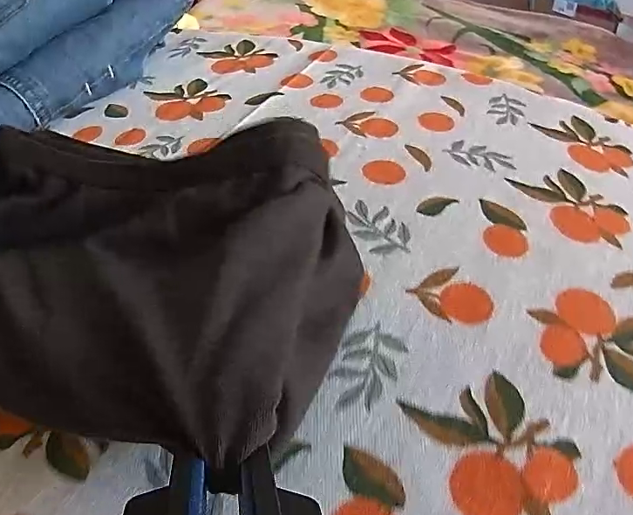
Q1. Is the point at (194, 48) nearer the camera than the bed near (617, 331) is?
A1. no

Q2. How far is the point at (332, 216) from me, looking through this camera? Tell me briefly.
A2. Looks like 0.176 m.

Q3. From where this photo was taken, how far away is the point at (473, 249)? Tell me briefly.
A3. Depth: 0.231 m.

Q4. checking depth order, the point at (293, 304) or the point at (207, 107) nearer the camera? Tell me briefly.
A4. That would be the point at (293, 304).

